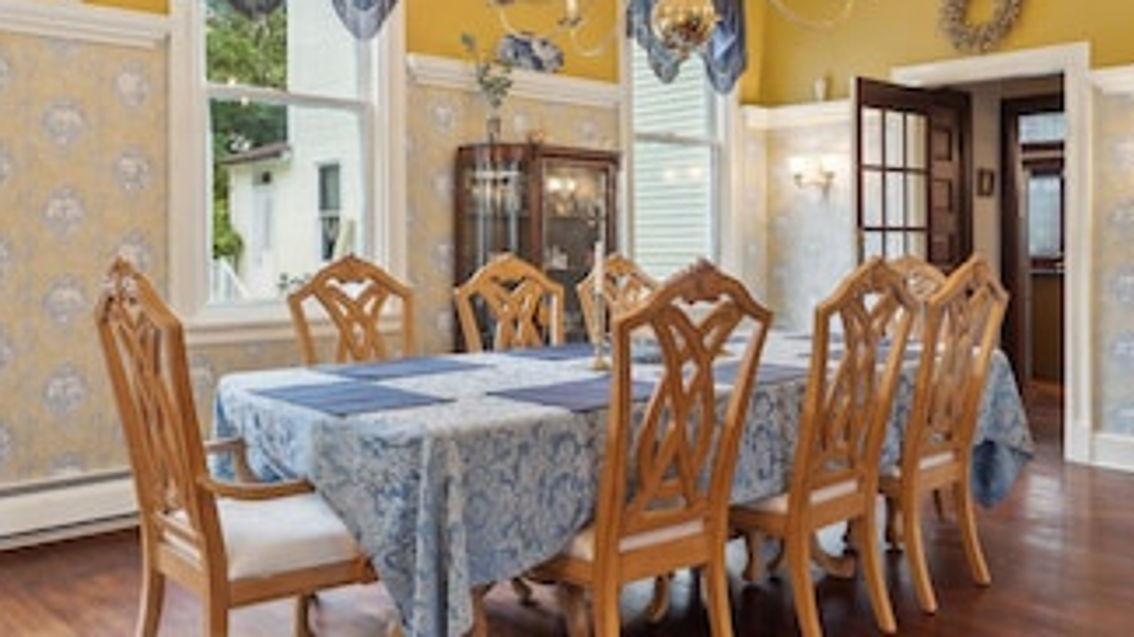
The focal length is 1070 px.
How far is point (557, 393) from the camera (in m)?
2.736
